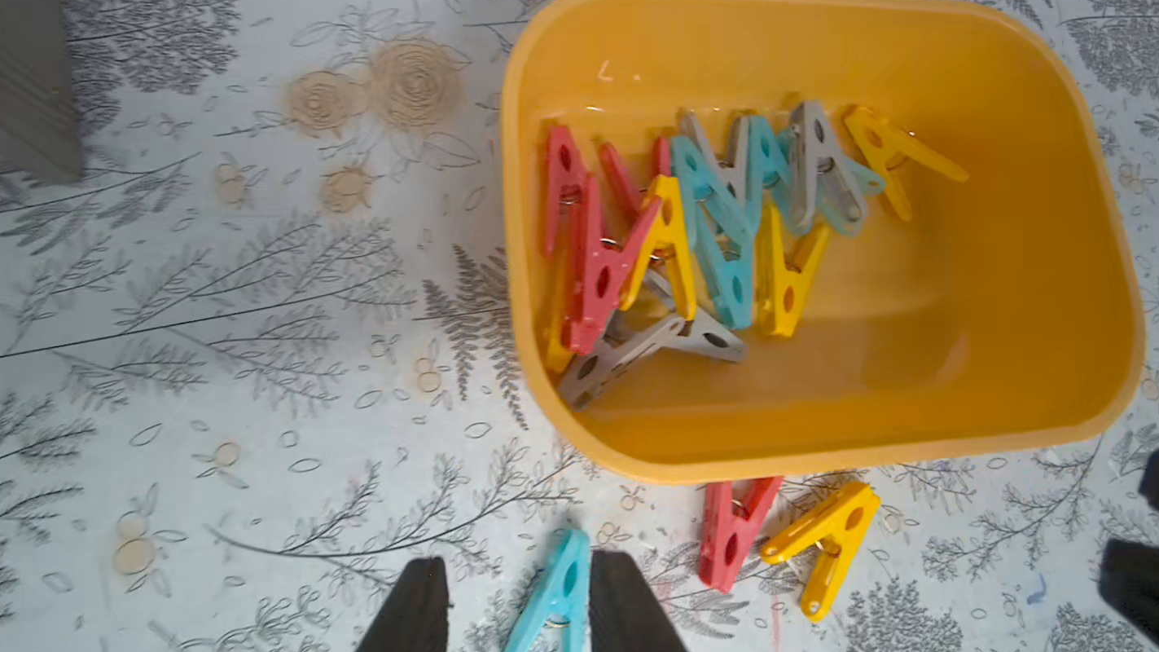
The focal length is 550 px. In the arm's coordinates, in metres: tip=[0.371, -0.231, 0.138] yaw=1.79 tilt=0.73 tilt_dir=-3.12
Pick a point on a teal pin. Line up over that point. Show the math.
Teal pin: pixel (554, 607)
Going straight down, the gripper lands at: (452, 480)
Offset right in the picture ≈ 0.039 m
Offset up in the picture ≈ -0.042 m
Picture right, in the arm's axes = (cos(yaw), sin(yaw)) = (cos(1.79), sin(1.79)) = (-0.217, 0.976)
Picture up, in the arm's axes = (-sin(yaw), cos(yaw)) = (-0.976, -0.217)
Move = offset right × picture right + offset up × picture up = 0.039 × (-0.217, 0.976) + (-0.042) × (-0.976, -0.217) = (0.033, 0.047) m
Goal = tip + move = (0.371, -0.231) + (0.033, 0.047) = (0.404, -0.184) m
Distance to move = √(0.033² + 0.047²) = 0.057 m
Already lined up (within 0.02 m)? 0.057 ≥ 0.02, so no
